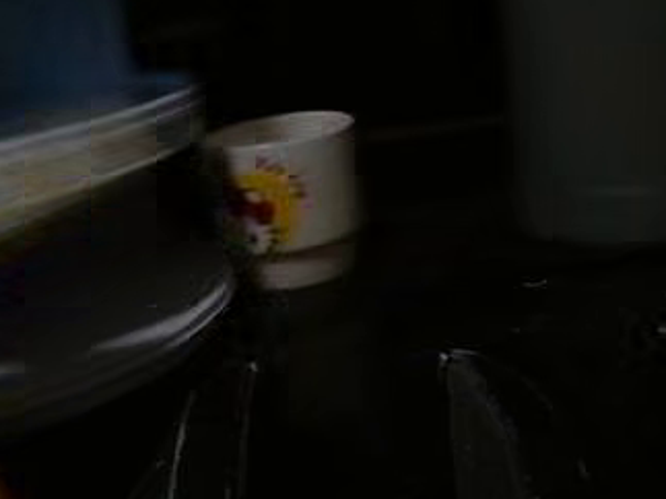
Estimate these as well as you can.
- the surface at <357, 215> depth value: 459 mm
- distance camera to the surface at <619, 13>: 395 mm
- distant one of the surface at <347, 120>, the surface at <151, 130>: The surface at <347, 120>
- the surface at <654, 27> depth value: 396 mm
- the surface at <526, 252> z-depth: 455 mm
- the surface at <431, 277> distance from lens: 439 mm
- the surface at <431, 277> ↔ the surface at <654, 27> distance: 159 mm
